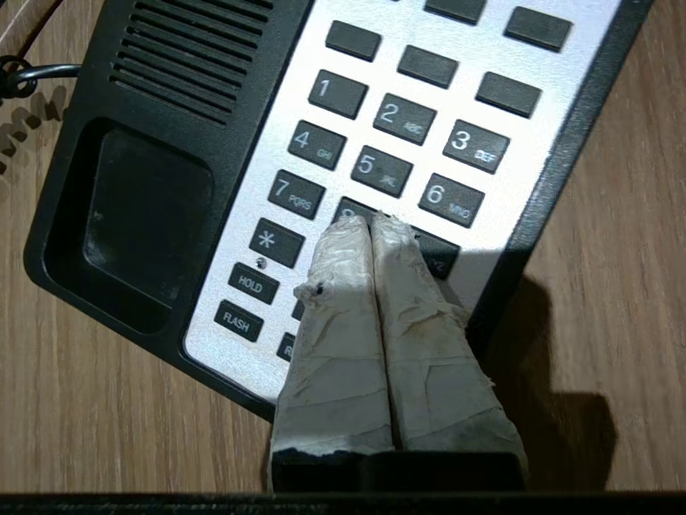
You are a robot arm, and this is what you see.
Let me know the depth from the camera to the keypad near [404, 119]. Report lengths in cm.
11.8 cm.

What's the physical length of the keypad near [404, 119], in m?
0.014 m.

